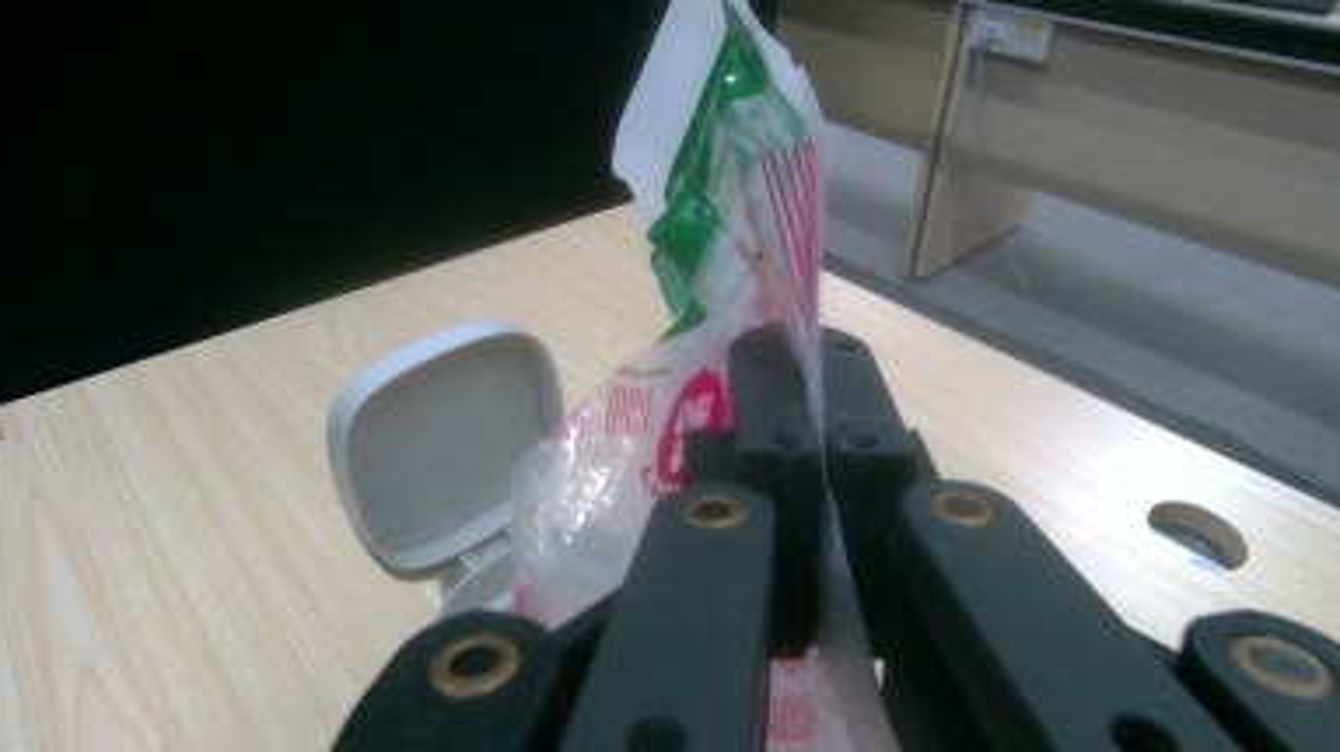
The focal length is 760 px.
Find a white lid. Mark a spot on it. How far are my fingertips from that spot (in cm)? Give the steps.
Where the fingertips would meet: pixel (779, 377), depth ≈ 11.2 cm
White lid: pixel (446, 410), depth ≈ 23.3 cm
Ahead = object depth - fingertip depth = 23.3 - 11.2 = 12.1 cm
Right of the fingertips ≈ -9.2 cm
Down from the fingertips ≈ 1.8 cm
Straight-line distance = √(ahead² + right² + down²) = √(12.1² + (-9.2)² + 1.8²) = 15.3 cm
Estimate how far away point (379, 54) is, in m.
0.872
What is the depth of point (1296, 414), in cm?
163.6
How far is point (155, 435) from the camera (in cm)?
44.3
